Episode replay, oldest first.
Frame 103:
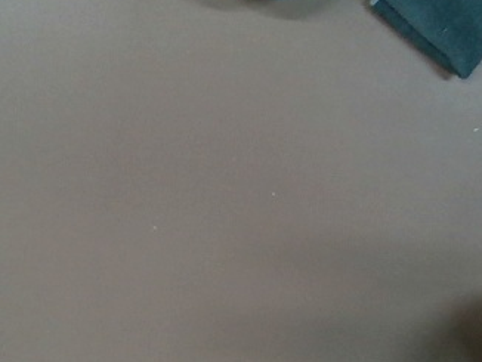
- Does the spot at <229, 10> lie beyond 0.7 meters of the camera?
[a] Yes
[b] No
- b
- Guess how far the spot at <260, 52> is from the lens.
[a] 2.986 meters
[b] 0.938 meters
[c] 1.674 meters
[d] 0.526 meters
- d
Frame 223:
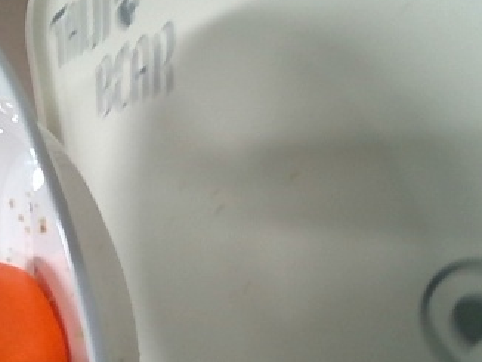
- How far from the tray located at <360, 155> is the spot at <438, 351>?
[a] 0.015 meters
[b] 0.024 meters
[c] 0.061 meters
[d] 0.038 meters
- c
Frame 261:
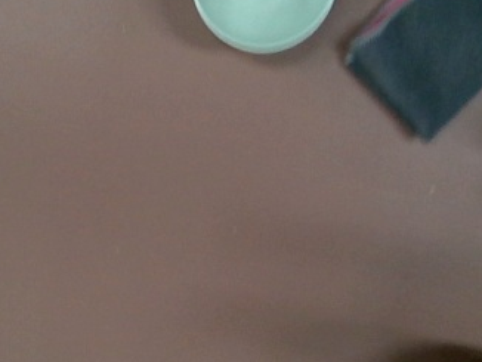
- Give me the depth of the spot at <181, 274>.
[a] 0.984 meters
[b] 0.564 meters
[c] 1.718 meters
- b
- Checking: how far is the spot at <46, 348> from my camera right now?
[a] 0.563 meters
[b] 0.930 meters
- a
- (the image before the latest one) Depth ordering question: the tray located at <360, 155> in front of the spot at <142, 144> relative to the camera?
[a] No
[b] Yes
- b
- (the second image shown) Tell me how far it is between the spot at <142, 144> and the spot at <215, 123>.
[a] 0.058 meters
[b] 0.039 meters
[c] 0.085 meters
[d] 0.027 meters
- a
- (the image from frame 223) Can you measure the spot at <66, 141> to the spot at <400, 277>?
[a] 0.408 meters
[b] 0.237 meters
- b
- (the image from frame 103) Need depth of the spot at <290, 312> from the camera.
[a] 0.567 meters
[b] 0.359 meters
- a
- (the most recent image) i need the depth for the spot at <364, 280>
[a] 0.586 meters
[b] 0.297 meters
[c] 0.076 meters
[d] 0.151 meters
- a
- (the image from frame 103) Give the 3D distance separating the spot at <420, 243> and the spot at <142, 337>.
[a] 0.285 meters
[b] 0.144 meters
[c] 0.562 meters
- a
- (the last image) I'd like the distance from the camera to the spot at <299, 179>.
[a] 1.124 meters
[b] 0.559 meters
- b
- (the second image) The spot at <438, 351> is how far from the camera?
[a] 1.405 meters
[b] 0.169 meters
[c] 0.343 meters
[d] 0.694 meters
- b
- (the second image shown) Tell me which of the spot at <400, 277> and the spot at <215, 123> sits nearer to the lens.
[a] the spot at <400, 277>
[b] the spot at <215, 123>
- a
